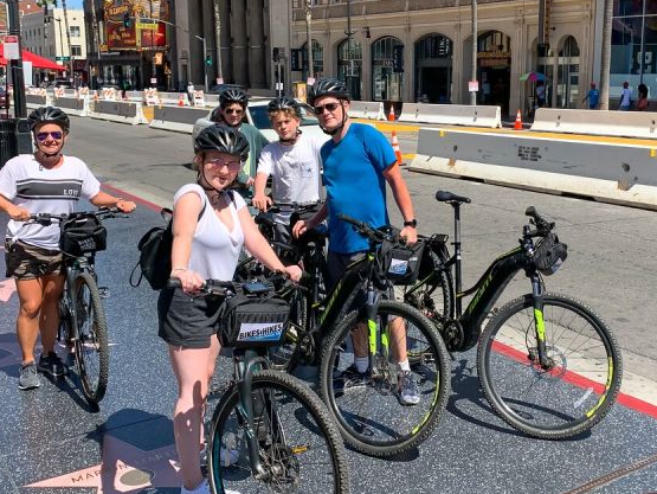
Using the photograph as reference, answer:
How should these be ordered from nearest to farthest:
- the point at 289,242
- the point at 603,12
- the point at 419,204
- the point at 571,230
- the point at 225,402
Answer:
1. the point at 225,402
2. the point at 289,242
3. the point at 571,230
4. the point at 419,204
5. the point at 603,12

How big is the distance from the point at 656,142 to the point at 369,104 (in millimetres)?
16905

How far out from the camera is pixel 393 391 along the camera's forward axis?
4464mm

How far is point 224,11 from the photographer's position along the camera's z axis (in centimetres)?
6898

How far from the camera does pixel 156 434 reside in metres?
4.62

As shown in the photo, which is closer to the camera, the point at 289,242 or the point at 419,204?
the point at 289,242

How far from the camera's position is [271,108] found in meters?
6.19

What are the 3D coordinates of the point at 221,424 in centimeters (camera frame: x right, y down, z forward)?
(-46, 77, 343)

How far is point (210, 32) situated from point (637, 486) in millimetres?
72764

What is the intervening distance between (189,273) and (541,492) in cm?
204

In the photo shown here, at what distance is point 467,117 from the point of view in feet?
102

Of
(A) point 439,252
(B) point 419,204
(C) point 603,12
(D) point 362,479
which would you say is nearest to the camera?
(D) point 362,479

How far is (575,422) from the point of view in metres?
4.36

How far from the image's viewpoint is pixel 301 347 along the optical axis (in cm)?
487

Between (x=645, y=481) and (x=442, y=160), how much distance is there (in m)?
12.3

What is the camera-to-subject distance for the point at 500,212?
446 inches

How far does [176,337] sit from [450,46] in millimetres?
39227

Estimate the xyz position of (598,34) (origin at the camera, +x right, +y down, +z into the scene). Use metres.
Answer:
(11.70, -9.19, 31.82)

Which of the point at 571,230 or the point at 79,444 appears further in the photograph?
the point at 571,230

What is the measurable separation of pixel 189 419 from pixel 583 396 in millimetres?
2418

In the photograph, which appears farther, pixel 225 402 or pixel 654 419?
pixel 654 419

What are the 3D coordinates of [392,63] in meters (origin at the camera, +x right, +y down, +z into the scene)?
(3.82, -10.99, 45.01)

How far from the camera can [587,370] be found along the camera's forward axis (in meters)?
4.40
